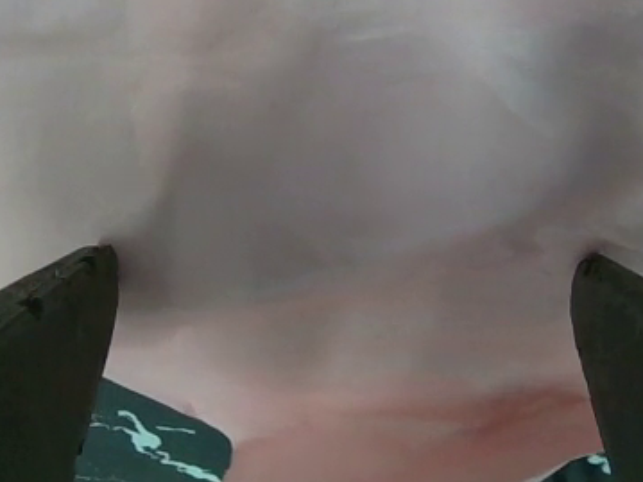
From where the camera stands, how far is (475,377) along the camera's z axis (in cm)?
18.2

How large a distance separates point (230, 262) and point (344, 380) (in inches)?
1.75

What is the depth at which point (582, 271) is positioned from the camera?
0.468ft

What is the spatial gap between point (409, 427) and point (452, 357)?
27mm

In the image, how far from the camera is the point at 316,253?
0.162 metres

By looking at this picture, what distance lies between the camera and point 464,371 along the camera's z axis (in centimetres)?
18.1

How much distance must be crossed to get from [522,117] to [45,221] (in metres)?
0.101

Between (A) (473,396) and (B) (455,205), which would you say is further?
(A) (473,396)

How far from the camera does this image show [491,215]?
0.151m

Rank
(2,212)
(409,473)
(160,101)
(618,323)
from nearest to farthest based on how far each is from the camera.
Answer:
(618,323) < (160,101) < (2,212) < (409,473)

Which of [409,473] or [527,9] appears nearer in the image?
[527,9]

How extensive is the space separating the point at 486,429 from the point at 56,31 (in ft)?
0.431

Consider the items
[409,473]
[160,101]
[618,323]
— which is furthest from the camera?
[409,473]

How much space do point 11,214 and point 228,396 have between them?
2.72 inches

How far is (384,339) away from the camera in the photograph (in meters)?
0.179

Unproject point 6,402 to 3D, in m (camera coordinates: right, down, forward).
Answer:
(-0.042, 0.021, 0.107)

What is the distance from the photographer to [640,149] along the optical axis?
0.141 meters

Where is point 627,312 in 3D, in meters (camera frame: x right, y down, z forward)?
(0.048, 0.011, 0.120)

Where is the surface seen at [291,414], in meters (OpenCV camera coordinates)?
(-0.007, 0.044, 0.201)

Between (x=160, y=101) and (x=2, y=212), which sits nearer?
(x=160, y=101)

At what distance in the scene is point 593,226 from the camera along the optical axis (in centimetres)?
15.4

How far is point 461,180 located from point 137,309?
82mm

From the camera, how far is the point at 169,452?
0.246 meters
